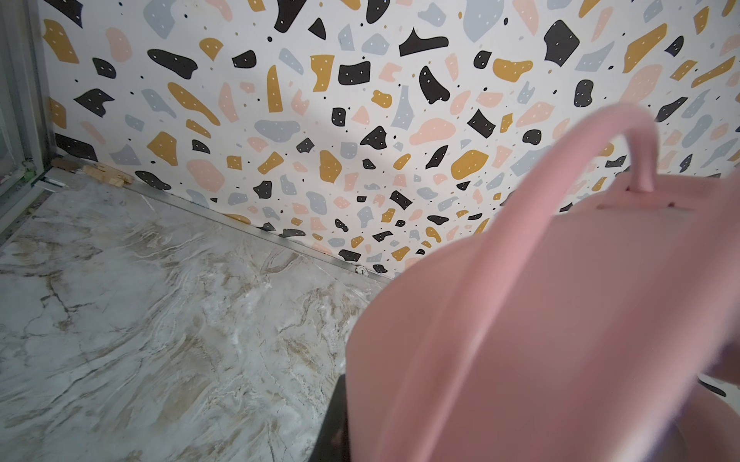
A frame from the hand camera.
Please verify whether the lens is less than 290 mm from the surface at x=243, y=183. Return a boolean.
false

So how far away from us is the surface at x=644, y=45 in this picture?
361 mm

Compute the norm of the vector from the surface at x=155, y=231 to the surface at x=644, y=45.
749 mm

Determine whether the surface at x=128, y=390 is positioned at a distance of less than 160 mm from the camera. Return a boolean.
false

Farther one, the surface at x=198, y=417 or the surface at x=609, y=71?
the surface at x=609, y=71

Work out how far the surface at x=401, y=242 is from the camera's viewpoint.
624 mm

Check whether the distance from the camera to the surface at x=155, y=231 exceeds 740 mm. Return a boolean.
false

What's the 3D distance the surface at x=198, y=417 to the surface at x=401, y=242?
468 mm

